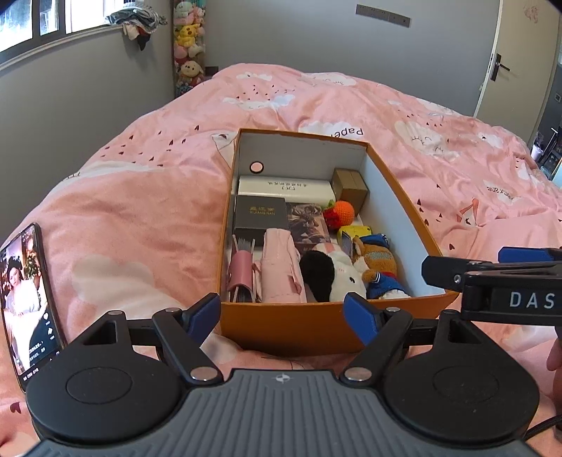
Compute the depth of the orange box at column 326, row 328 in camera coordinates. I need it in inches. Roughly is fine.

8 in.

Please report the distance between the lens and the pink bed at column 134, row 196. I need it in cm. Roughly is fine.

26 cm.

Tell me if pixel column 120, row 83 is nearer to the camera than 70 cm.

No.

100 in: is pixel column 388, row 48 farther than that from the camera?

No.

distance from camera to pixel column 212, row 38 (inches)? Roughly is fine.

67 in.

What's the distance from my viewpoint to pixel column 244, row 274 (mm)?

234 mm.

